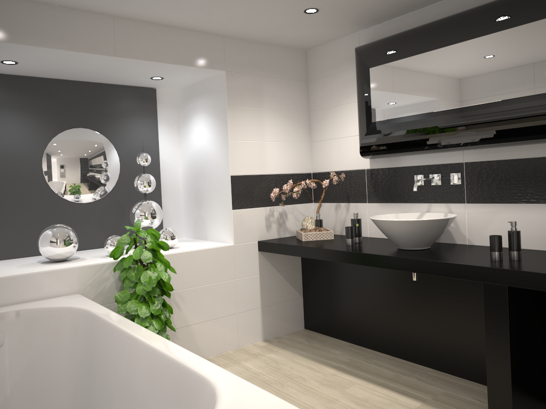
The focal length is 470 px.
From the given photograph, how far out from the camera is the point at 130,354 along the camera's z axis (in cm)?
212

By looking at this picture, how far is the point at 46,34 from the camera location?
2.97 metres

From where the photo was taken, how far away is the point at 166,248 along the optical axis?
10.1ft

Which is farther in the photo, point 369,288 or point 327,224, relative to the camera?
point 327,224

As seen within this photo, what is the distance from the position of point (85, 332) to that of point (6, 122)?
187cm

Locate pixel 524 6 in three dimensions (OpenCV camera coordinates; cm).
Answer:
(139, -101, 261)

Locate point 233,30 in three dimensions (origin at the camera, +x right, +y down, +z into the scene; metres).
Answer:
(-0.30, -1.23, 3.66)

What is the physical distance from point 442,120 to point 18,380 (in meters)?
2.96

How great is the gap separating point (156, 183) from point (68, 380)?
198cm

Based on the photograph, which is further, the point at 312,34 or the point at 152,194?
the point at 152,194

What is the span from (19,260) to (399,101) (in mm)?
2954

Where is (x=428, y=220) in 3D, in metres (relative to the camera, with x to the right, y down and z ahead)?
(0.95, 0.19, 2.88)

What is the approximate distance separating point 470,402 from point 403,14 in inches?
104

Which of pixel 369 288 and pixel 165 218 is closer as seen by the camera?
pixel 369 288

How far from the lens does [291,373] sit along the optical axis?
3.28 m

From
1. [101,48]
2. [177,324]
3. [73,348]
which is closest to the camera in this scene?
[73,348]

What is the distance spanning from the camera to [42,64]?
11.0 ft

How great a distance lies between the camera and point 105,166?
397 cm

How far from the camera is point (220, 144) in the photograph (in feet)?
12.8

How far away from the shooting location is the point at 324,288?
404cm

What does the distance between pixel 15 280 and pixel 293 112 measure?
2546mm

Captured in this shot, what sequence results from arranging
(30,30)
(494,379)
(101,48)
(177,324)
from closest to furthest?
1. (494,379)
2. (30,30)
3. (101,48)
4. (177,324)

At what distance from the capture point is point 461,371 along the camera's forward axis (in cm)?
307
